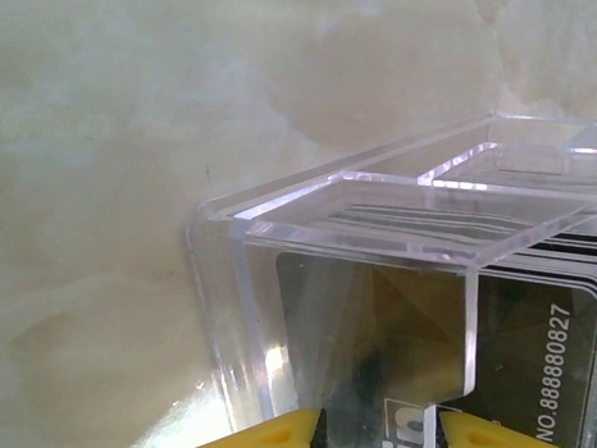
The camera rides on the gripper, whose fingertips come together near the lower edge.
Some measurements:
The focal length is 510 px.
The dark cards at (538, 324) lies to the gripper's right.
